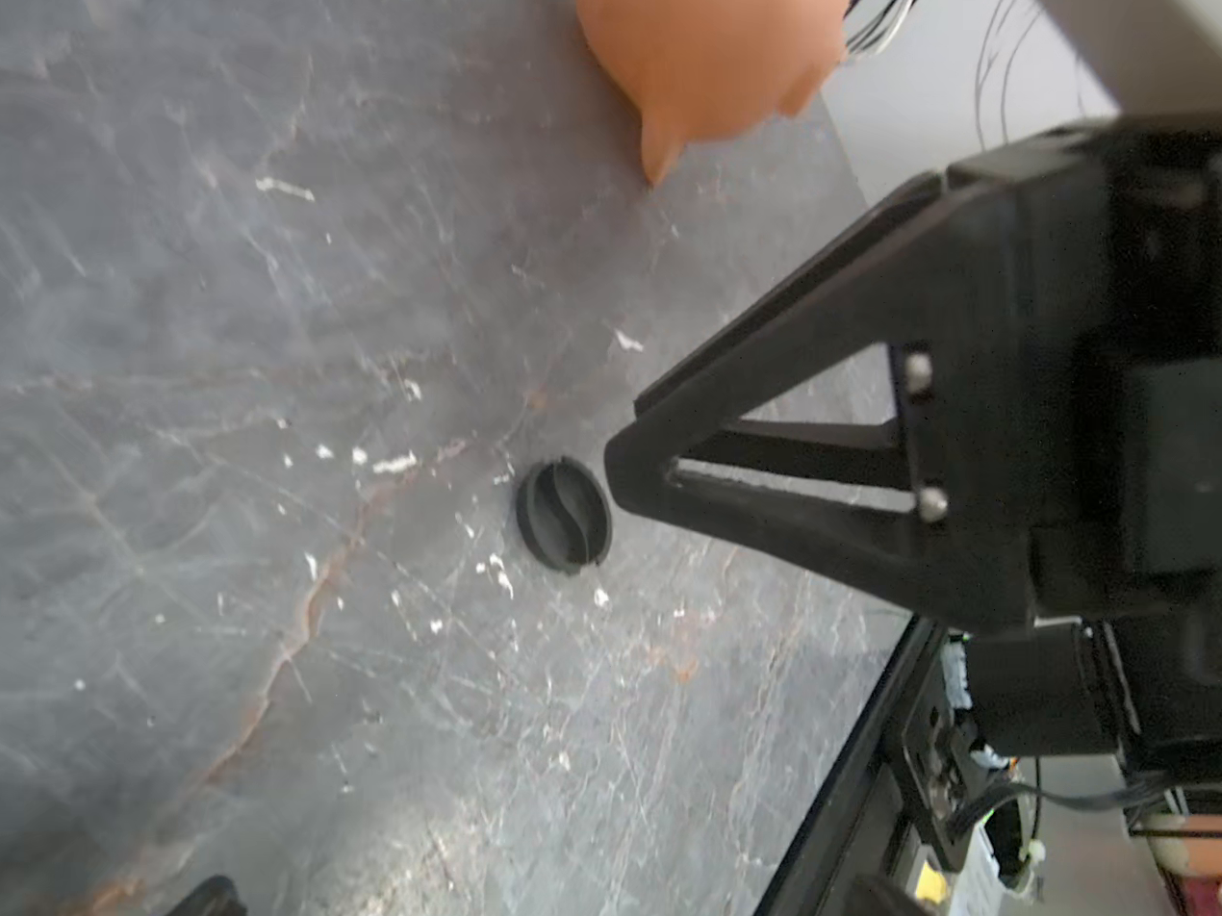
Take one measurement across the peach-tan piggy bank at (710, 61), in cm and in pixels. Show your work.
Actual size ≈ 9.7 cm
Edges: (600, 61), (838, 61)
Size in pixels = 838 - 600 = 238 px
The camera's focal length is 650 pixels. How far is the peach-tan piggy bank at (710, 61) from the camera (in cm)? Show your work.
Distance = focal length * actual size / size in pixels = 650 * 9.7 / 238 = 26.5 cm
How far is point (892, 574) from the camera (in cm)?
12.1
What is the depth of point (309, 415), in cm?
15.8
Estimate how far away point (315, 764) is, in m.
0.138
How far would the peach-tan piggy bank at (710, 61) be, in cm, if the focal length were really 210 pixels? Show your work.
Distance = focal length * actual size / size in pixels = 210 * 9.7 / 238 = 8.6 cm
